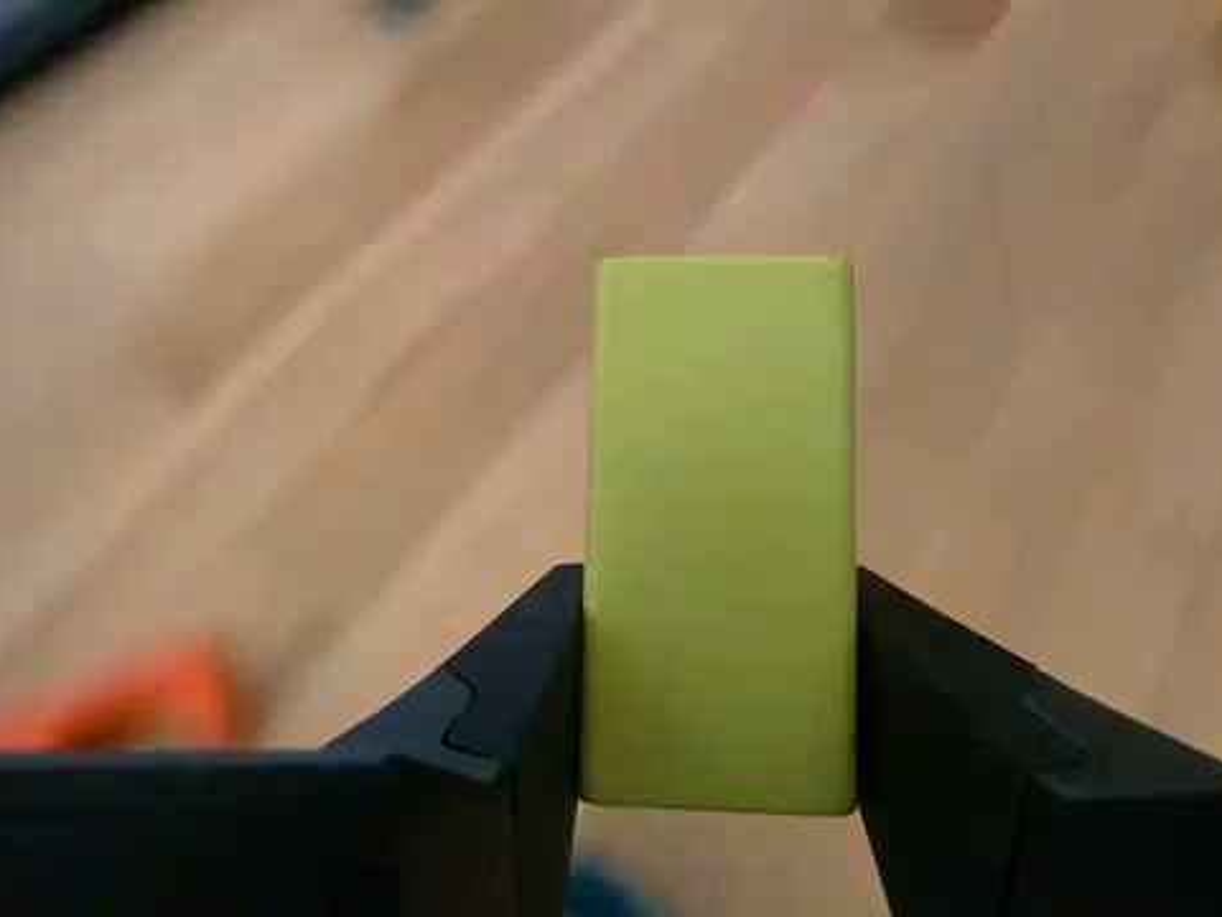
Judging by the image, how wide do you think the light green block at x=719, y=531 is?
2.8 cm
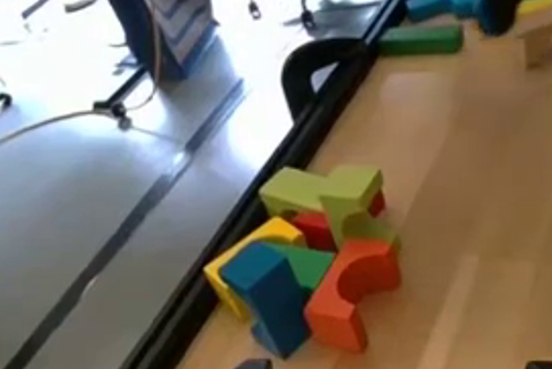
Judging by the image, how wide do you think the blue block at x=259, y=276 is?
3.0 cm
